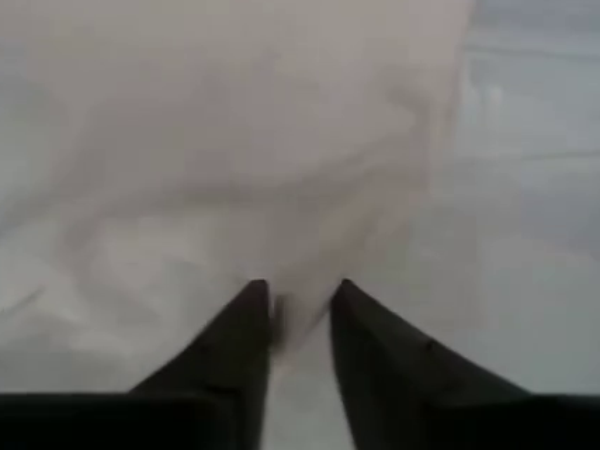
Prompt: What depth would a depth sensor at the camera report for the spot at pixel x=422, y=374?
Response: 6.5 centimetres

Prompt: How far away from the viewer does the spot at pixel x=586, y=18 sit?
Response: 10.9 centimetres

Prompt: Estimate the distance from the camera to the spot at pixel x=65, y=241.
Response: 11.8 centimetres

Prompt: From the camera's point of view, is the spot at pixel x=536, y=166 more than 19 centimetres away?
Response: nope

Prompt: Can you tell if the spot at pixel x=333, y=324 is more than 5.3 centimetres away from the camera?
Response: yep

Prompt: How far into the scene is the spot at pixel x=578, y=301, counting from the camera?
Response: 11.7 centimetres

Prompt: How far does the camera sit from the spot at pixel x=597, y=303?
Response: 11.8 centimetres

